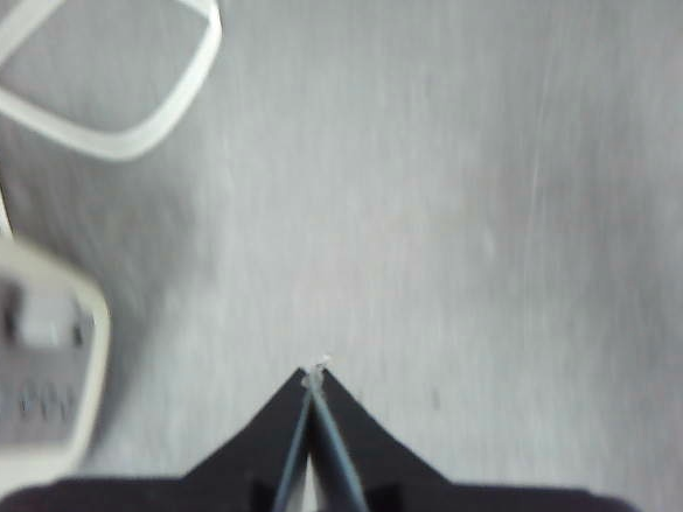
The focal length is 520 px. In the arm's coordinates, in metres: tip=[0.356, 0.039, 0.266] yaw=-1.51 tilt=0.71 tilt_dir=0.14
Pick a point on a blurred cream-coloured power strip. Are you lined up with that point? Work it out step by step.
Blurred cream-coloured power strip: at (19, 374)
Spot straight below the gripper: (338, 431)
Gap right in the image: about -0.162 m
Gap up in the image: about 0.022 m
Image right, in the arm's axes = (cos(yaw), sin(yaw)) = (cos(-1.51), sin(-1.51)) = (0.061, -0.998)
Image up, in the arm's axes = (-sin(yaw), cos(yaw)) = (0.998, 0.061)
Move = gap right * image right + gap up * image up = -0.162 * (0.061, -0.998) + 0.022 * (0.998, 0.061) = (0.012, 0.163) m
Target = tip + move = (0.356, 0.039) + (0.012, 0.163) = (0.368, 0.202) m
Distance to move = sqrt(0.012^2 + 0.163^2) = 0.163 m
Lined up (within 0.02 m)? 0.163 >= 0.02, so no
